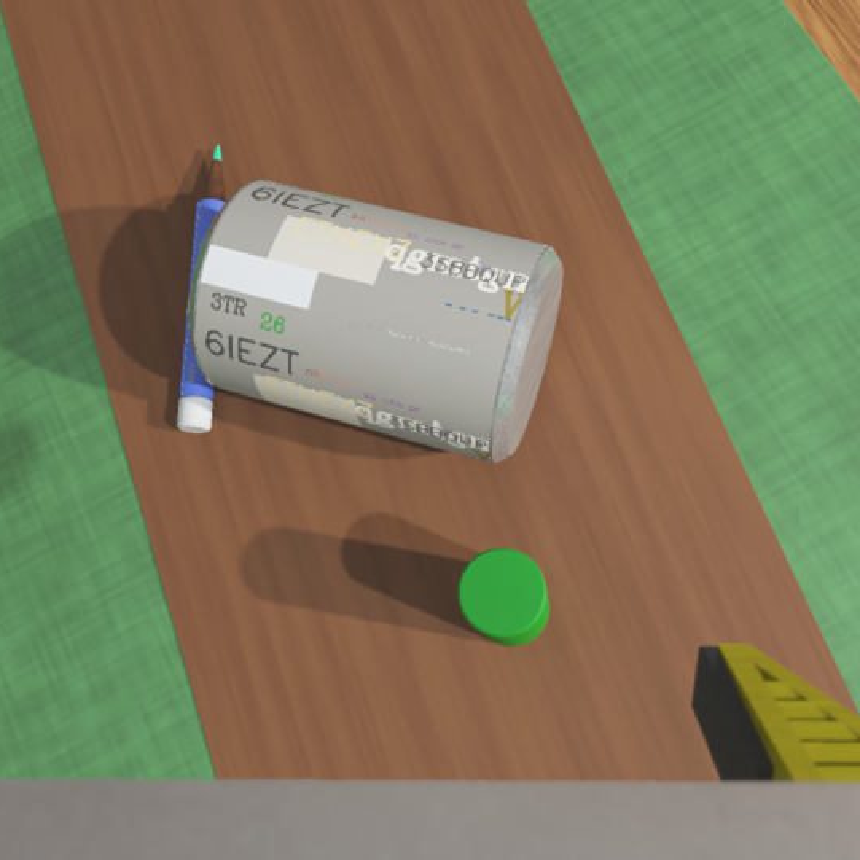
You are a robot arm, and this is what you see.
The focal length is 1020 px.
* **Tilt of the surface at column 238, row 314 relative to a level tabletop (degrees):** 32
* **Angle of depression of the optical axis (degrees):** 73
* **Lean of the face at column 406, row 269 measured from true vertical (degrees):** 80
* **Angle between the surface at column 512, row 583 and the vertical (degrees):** 90
